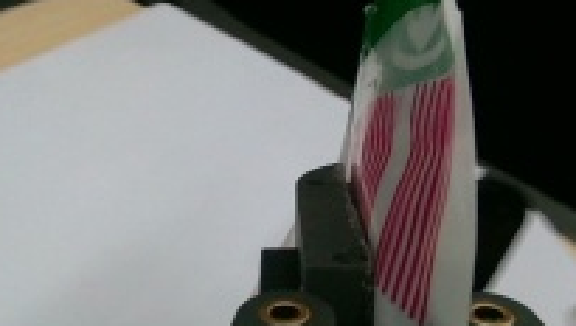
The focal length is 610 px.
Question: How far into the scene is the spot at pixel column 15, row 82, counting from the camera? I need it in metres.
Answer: Approximately 0.499 m.

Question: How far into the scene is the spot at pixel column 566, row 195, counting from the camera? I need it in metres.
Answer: Approximately 1.413 m.

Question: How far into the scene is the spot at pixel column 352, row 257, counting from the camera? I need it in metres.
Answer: Approximately 0.086 m.

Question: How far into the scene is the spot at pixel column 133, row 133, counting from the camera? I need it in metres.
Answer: Approximately 0.490 m.

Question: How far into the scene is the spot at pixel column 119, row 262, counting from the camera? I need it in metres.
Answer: Approximately 0.393 m.

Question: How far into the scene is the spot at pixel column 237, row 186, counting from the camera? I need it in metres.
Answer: Approximately 0.474 m.

